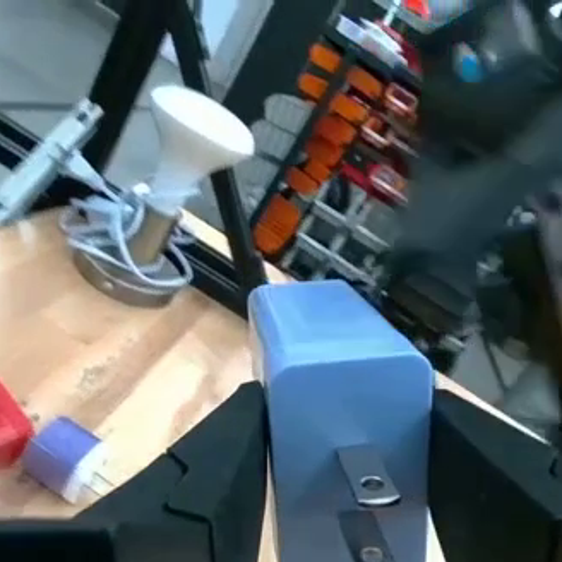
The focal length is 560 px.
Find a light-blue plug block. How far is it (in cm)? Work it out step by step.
Location: (343, 370)
Opposite edges: (272, 441), (428, 421)
Apparent size = sqrt((428 - 272)^2 + (441 - 421)^2) = 157 px
Actual size: about 2.6 cm
Distance from the camera = focal length * actual size / apparent size = 560 * 2.6 / 157 = 9.3 cm
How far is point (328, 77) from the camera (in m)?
2.426
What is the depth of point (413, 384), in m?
0.091
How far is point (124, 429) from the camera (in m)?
0.354
